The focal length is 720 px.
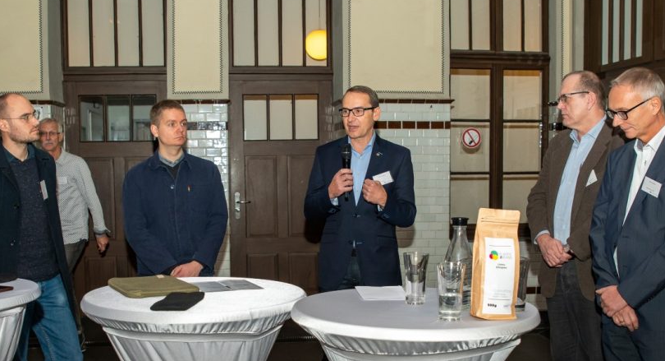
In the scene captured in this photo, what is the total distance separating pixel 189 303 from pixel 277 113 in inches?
164

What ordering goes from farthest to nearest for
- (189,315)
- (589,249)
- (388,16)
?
(388,16)
(589,249)
(189,315)

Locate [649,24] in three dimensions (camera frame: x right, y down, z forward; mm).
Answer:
(2257, -1108, 5194)

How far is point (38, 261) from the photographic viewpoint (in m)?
3.19

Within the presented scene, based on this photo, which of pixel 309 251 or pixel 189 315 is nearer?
pixel 189 315

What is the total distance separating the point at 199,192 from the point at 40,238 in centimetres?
74

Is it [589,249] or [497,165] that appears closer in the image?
[589,249]

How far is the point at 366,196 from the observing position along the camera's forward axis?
2.99 m

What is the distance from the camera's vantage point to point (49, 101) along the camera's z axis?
5826 millimetres

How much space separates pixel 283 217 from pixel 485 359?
14.1ft

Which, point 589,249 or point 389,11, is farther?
point 389,11

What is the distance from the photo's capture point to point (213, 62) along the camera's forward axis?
5.96 m

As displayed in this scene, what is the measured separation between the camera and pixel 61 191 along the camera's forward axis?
5115mm

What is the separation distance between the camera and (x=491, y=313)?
2.06m

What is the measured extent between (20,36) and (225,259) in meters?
2.46

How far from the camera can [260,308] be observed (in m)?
2.29

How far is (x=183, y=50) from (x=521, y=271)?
4306 mm

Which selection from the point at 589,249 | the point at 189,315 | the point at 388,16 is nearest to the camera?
the point at 189,315

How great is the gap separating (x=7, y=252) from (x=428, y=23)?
4.08 metres

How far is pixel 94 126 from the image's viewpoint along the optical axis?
622cm

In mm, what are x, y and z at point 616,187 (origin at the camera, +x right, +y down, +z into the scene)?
(1092, 26, 2790)

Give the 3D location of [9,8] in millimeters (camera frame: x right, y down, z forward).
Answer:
(-2612, -1386, 5804)

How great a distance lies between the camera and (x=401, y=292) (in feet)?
7.96
